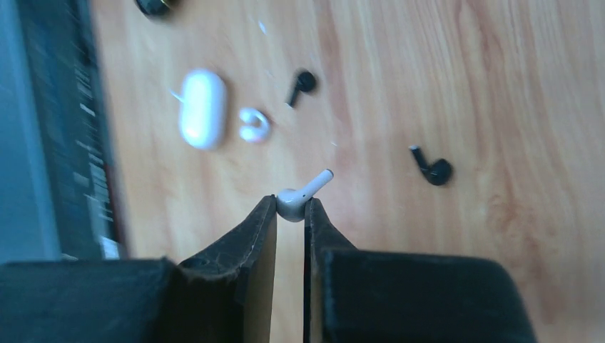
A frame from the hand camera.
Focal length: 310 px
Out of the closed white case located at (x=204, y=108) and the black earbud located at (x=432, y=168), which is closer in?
the black earbud
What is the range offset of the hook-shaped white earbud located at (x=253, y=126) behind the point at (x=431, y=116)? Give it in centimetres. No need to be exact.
6 centimetres
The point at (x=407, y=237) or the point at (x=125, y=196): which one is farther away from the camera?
the point at (x=125, y=196)
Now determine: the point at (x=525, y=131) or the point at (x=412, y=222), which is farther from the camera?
the point at (x=412, y=222)
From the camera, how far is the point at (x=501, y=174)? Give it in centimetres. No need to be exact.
19 centimetres
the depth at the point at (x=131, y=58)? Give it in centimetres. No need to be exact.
32 centimetres
